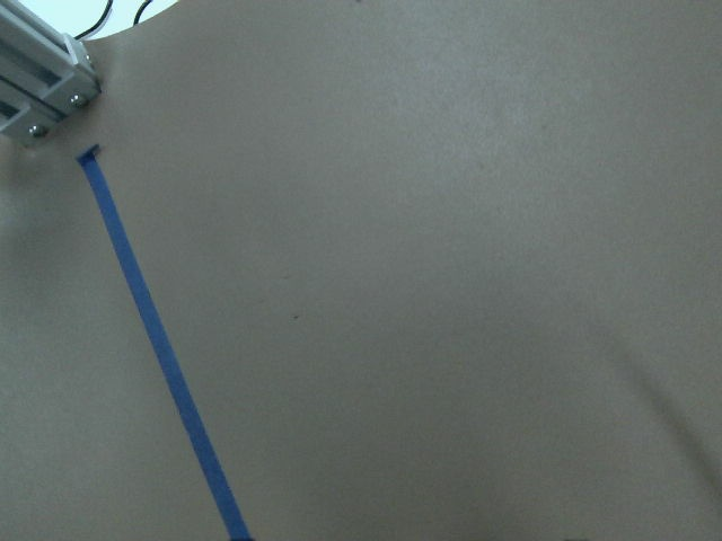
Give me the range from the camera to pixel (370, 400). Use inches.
9.7 inches

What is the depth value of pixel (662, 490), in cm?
20.6 centimeters

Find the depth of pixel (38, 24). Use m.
0.290 meters

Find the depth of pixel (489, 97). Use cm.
26.1 centimeters

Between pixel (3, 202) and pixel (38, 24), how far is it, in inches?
4.5 inches

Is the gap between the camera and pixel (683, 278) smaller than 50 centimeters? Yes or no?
Yes

